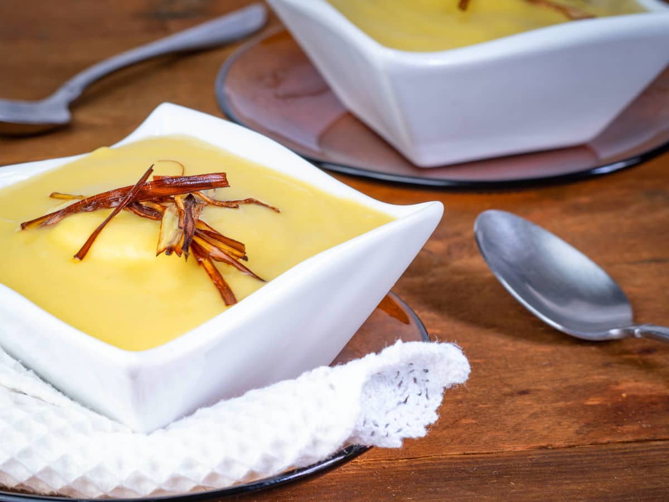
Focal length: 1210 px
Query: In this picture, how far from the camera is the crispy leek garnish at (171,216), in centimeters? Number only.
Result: 35.7
